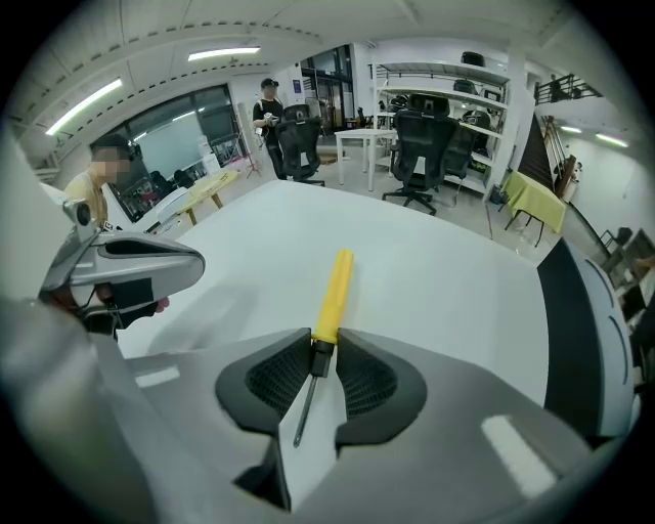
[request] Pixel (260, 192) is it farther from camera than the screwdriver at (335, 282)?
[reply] yes
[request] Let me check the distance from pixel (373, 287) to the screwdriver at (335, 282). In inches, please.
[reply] 2.5 inches
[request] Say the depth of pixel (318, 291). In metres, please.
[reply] 0.171 metres
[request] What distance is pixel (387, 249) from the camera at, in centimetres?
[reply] 19.9 centimetres
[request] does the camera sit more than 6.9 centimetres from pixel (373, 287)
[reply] yes
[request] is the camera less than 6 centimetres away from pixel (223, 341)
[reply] no
